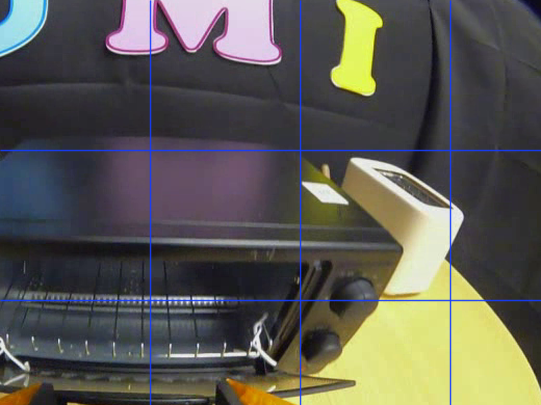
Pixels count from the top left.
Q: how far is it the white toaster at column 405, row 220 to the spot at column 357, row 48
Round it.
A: 0.52 metres.
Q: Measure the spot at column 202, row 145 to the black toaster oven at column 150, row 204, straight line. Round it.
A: 0.16 metres.
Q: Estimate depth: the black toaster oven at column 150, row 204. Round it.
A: 0.21 metres.
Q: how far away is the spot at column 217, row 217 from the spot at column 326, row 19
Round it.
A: 0.69 metres.
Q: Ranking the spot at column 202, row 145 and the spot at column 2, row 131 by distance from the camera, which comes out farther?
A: The spot at column 2, row 131.
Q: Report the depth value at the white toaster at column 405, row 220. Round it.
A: 0.47 metres.
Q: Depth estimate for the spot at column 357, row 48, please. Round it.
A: 0.73 metres.
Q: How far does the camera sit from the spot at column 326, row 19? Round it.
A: 0.66 metres.
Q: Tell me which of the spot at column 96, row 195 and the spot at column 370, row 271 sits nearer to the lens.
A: The spot at column 96, row 195.
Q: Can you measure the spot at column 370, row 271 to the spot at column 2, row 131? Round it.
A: 0.60 metres.
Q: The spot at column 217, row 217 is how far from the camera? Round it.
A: 0.21 metres.
